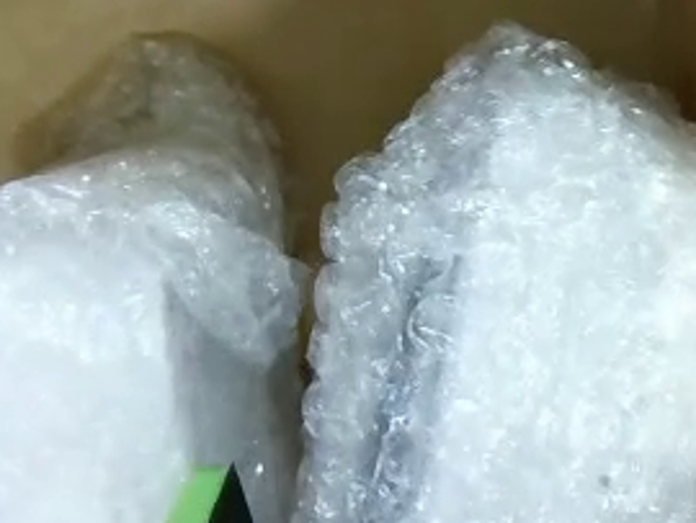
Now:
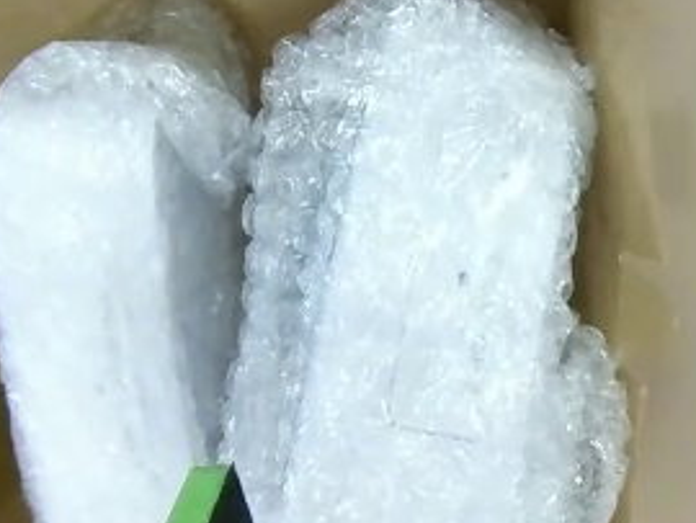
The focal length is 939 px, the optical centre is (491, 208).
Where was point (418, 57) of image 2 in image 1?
[547, 196]
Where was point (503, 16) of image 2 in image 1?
[646, 119]
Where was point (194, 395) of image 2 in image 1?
out of view
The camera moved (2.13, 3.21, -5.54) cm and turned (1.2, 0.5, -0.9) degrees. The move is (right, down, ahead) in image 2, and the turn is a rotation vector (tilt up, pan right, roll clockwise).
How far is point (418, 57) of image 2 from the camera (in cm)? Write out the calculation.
Match in image 1: (547, 196)
Lens distortion: small
With the camera's turn undone = (547, 196) rotated by (-1.2, -0.5, 0.9) degrees = (539, 216)
Shift in y = 216 - 57 = 159 px
Pixels from centre = 216 - 208 = 8 px
Depth = (focal length · move down - pixels from centre · move ahead) / shift = (939 · 3.21 - 8 · (-5.54)) / 159 = (3014.19 - (-44.32)) / 159 = 3058.51 / 159 = 19.2 cm
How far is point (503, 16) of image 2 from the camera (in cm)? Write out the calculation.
Match in image 1: (646, 119)
Lens distortion: small
With the camera's turn undone = (646, 119) rotated by (-1.2, -0.5, 0.9) degrees = (639, 141)
Shift in x = 639 - 503 = 136 px
Pixels from centre = 639 - 491 = 148 px
Depth = (focal length · move right - pixels from centre · move ahead) / shift = (939 · 2.13 - 148 · (-5.54)) / 136 = (2000.07 - (-819.92)) / 136 = 2819.99 / 136 = 20.7 cm
